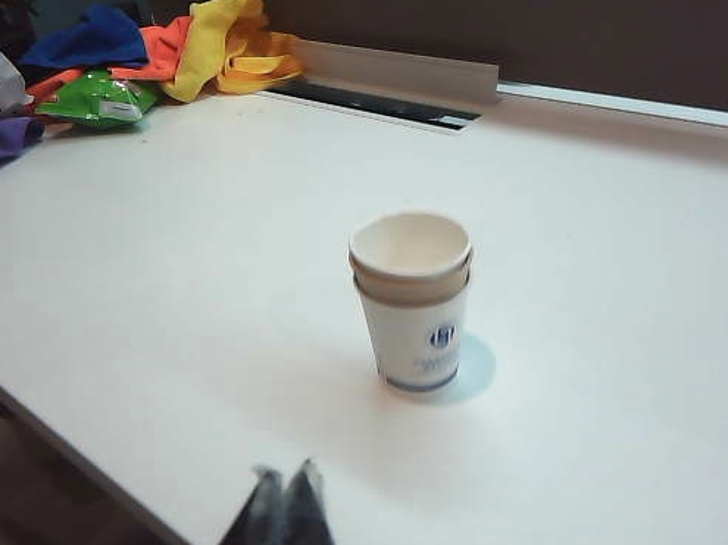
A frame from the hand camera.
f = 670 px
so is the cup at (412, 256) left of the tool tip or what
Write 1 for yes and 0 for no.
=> 0
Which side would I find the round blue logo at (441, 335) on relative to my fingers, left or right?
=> right
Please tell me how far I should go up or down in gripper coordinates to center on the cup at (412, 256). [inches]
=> 7 down
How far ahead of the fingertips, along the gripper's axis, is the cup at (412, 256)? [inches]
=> 12
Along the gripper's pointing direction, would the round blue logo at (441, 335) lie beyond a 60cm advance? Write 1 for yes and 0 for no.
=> 0
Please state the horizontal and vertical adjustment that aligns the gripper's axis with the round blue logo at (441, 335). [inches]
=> 2 to the right, 8 down
